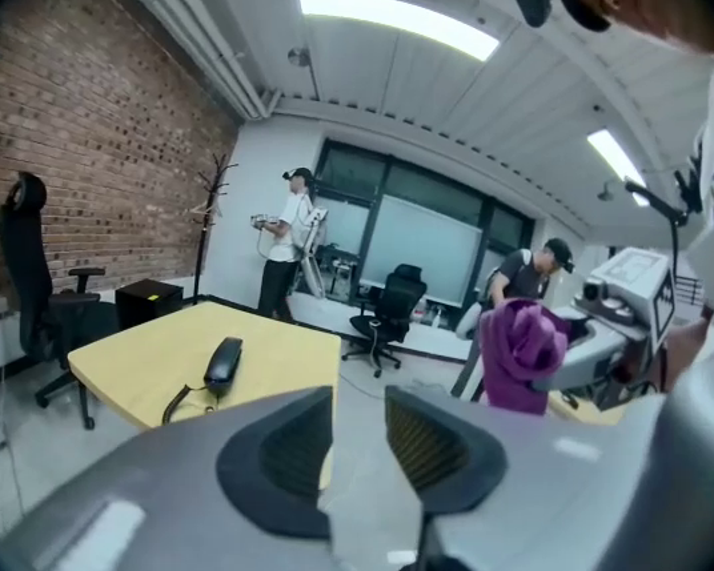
> the surface at (508,136) or the surface at (497,169) nearer to camera
Reply in plain English.
The surface at (508,136) is nearer.
> At which pixel can you see the telephone, and how far away, in cm?
(223,361), 33 cm
> which one is more distant the surface at (192,245) or the cloth
Reply in plain English.
The surface at (192,245).
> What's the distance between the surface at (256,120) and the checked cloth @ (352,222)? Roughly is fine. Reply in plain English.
This image doesn't seem to have a checked cloth in it.
> What's the depth to the surface at (243,269)? Roughly is fine. Reply in plain English.
The surface at (243,269) sits about 245 cm away.
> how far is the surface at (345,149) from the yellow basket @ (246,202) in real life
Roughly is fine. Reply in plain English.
I'd need a view that shows the yellow basket, and this one doesn't.
